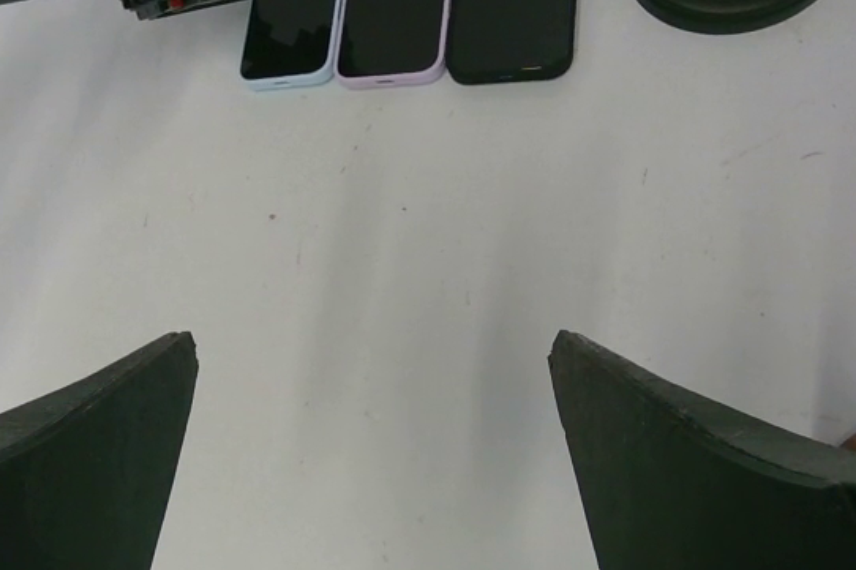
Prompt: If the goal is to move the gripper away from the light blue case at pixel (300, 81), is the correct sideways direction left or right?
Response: right

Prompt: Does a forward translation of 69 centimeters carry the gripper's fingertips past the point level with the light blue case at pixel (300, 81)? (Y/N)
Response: Y

